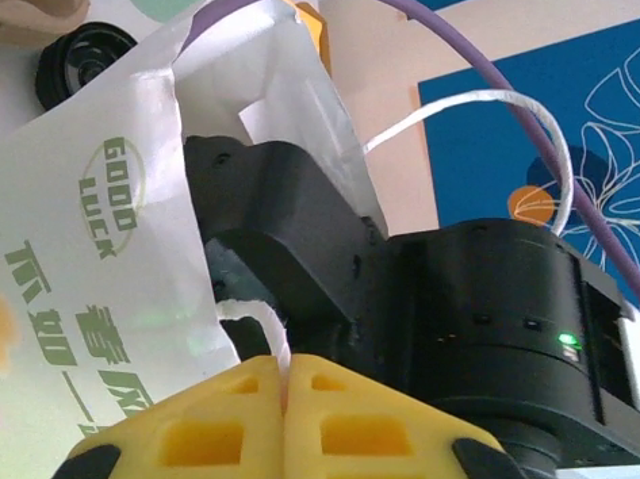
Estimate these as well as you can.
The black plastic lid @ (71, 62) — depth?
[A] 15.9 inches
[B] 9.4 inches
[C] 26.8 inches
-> A
